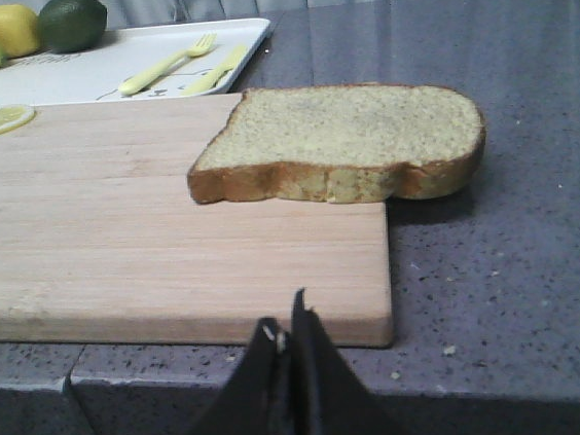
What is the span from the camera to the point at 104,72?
20.94 inches

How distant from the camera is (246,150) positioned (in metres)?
0.264

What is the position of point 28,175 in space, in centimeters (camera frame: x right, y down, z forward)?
(-15.9, -2.6, 30.7)

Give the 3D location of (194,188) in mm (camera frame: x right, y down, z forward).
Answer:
(-47, -14, 251)

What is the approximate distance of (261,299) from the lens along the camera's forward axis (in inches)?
7.58

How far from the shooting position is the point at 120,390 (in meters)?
0.187

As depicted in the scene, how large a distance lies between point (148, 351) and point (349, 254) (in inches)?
3.47

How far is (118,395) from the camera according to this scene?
0.619ft

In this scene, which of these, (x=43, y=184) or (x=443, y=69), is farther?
(x=443, y=69)

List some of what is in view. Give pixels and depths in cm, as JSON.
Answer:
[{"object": "bread", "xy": [349, 139], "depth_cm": 26.0}]

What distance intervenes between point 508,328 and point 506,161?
0.433ft

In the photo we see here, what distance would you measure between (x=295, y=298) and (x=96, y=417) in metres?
0.092

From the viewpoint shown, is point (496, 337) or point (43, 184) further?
point (43, 184)

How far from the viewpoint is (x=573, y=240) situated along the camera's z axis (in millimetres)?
226

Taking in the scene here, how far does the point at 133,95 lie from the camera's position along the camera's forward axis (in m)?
0.457

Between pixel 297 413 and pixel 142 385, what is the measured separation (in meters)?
0.108

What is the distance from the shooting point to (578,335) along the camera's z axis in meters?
0.181

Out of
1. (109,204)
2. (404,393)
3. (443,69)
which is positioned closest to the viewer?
(404,393)
